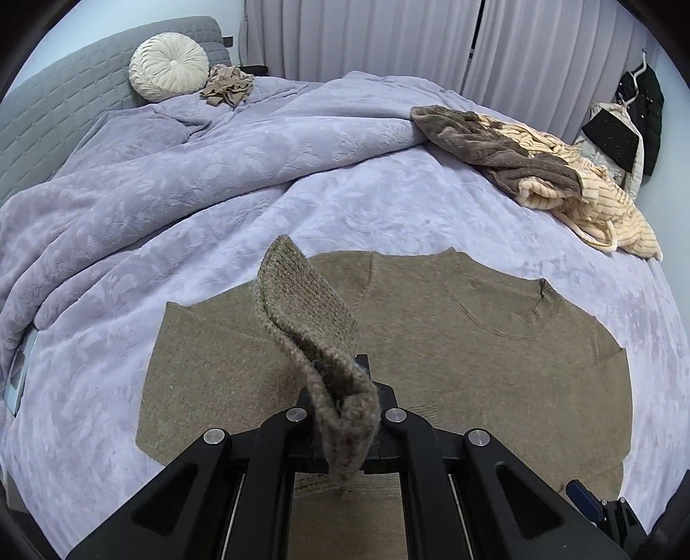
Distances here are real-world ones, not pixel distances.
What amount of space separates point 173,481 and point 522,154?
79.3cm

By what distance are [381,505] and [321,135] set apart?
478mm

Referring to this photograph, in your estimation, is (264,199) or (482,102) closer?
(264,199)

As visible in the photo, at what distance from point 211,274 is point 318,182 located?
0.212 meters

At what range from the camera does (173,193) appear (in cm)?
27.9

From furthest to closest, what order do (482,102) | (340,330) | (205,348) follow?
1. (482,102)
2. (205,348)
3. (340,330)

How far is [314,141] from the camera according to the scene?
37.1 centimetres

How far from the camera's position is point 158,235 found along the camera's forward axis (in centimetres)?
27.6

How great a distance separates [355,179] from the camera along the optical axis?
392 millimetres

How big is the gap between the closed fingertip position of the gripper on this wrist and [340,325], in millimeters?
19

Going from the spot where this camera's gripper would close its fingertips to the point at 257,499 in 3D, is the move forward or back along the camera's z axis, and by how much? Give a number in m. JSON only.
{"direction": "back", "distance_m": 0.086}

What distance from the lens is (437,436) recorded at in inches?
2.84

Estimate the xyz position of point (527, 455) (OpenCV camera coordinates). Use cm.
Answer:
(16.9, 15.2, 17.3)

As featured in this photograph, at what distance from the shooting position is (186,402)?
0.183 meters

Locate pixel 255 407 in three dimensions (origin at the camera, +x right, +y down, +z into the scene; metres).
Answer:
(-0.073, 0.089, 0.189)

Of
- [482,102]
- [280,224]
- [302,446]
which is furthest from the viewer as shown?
[482,102]

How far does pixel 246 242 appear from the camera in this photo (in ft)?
0.990

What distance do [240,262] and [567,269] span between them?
455 mm

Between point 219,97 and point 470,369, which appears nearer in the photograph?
point 470,369

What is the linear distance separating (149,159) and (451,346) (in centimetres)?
63.4

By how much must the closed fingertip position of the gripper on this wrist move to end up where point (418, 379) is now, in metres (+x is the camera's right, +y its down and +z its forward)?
(0.062, 0.040, 0.089)

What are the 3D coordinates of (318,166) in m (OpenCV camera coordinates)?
(-0.046, -0.205, 0.389)

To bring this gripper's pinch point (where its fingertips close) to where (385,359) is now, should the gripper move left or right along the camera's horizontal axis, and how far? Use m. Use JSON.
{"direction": "right", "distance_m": 0.034}

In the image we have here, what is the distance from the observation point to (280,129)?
1.184 ft

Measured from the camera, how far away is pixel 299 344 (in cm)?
9.3

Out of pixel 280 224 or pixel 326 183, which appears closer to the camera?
pixel 280 224

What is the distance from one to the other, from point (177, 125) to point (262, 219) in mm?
590
